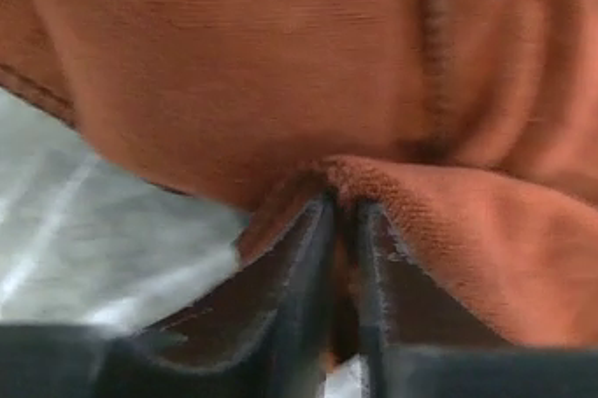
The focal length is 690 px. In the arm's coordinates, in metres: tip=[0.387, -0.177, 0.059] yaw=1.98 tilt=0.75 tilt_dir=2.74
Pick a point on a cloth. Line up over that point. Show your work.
Cloth: pixel (341, 23)
Spot straight below the gripper: (307, 183)
Gap right in the picture ≈ 0.014 m
Gap up in the picture ≈ 0.035 m
Picture right, in the arm's axes = (cos(yaw), sin(yaw)) = (cos(1.98), sin(1.98)) = (-0.398, 0.917)
Picture up, in the arm's axes = (-sin(yaw), cos(yaw)) = (-0.917, -0.398)
Move = gap right * picture right + gap up * picture up = 0.014 * (-0.398, 0.917) + 0.035 * (-0.917, -0.398) = (-0.038, -0.001) m
Goal = tip + move = (0.387, -0.177) + (-0.038, -0.001) = (0.349, -0.178) m
Length of the move = sqrt((-0.038)^2 + (-0.001)^2) = 0.038 m
Lined up before the move (within 0.02 m)? 0.038 >= 0.02, so no
